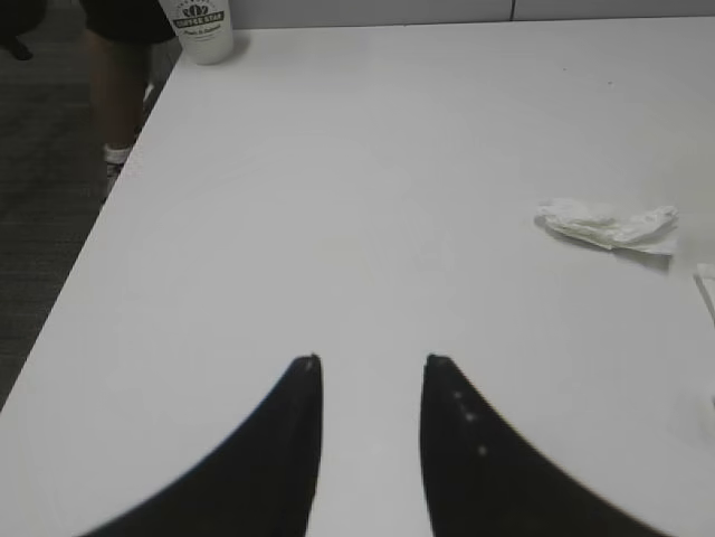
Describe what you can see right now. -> I see a white table with a crumpled white tissue on the right and a white cup with a dark printed logo at the far left corner, with part of a person's leg beyond the table and two dark gripper fingers in the foreground.
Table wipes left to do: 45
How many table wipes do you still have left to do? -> I have 45 table wipes left to do.
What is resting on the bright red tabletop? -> The tabletop is white, not red, and a crumpled white tissue and a cup are resting on it.
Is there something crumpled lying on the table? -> Yes, a crumpled white tissue or napkin is lying on the table.
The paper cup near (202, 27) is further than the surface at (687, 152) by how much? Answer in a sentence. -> With the surface at (687, 152) set to zero depth, the paper cup near (202, 27) sits at 86 millimeters.
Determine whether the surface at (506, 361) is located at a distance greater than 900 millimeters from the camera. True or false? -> false
